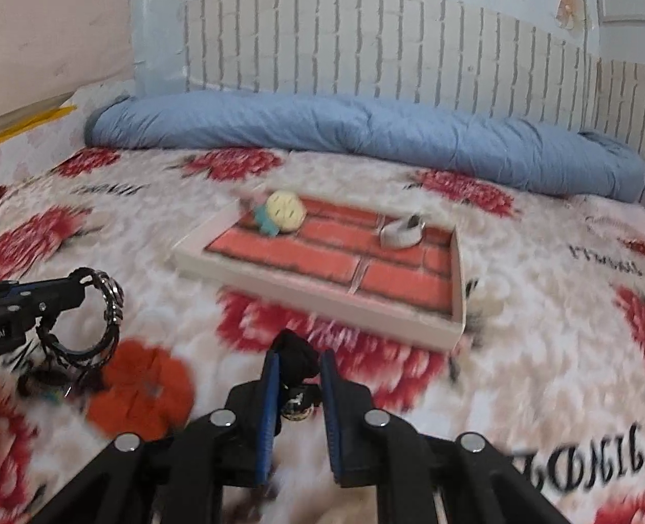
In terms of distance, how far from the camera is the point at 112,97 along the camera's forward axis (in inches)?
37.70

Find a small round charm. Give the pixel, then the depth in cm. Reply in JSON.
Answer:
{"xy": [298, 405], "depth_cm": 10.4}

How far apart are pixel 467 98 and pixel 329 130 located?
67.9 centimetres

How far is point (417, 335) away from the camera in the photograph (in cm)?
28.7

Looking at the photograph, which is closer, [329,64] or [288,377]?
[288,377]

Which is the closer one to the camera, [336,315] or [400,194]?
[336,315]

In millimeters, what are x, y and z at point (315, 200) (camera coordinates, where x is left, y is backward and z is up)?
(11, -512, 101)

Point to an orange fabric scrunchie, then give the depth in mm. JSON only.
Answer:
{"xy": [138, 395], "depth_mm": 186}

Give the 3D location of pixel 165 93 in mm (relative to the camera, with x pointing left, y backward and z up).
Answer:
(690, -1151, 777)

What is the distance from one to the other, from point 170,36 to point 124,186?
3.101 feet

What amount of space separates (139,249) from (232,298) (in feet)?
0.582

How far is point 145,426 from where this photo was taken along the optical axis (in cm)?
16.4

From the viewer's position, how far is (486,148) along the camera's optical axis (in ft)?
2.461

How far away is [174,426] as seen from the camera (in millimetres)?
189

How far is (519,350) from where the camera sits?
0.948 ft

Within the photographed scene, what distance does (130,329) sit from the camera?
10.84 inches

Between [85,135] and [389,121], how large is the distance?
42.30 inches

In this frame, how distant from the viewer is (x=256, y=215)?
429 mm

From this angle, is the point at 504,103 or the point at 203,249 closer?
the point at 203,249
